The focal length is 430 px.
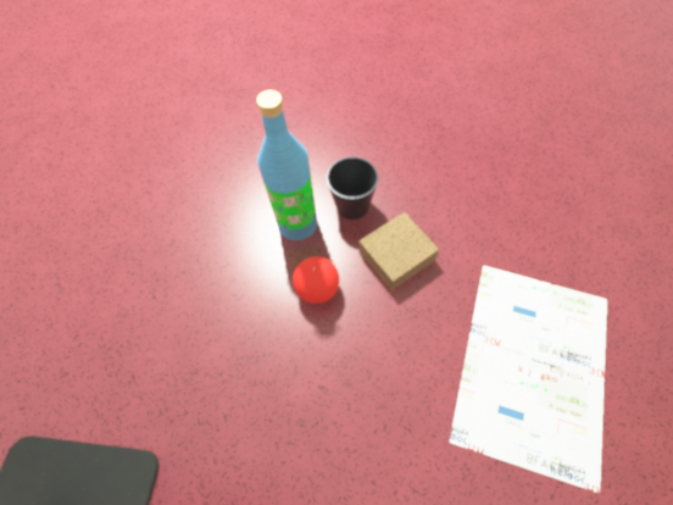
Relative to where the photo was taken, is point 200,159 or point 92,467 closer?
point 92,467

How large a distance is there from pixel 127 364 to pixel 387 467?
0.431 metres

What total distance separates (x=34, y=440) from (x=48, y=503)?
8.9 centimetres

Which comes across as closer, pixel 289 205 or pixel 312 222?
pixel 289 205

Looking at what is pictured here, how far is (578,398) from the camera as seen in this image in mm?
642

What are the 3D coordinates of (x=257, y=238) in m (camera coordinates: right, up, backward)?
(-0.144, 0.026, -0.790)

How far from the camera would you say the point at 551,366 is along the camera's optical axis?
664mm

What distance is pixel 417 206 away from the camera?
809 millimetres

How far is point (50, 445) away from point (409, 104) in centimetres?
88.1

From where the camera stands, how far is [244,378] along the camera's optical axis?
67.7 cm

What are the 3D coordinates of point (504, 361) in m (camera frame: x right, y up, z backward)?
(0.265, -0.172, -0.671)

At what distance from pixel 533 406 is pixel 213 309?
0.529 metres

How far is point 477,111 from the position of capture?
914 millimetres

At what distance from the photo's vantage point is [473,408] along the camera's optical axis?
64.2 cm

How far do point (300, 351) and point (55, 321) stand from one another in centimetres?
41.4

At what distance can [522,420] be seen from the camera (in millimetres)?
631

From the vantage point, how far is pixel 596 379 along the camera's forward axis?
65.2cm

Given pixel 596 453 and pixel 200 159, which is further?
pixel 200 159

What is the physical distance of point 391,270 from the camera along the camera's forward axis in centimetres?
70.5

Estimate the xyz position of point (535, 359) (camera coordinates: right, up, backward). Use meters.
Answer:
(0.316, -0.169, -0.670)

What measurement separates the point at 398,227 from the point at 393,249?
4.4 cm
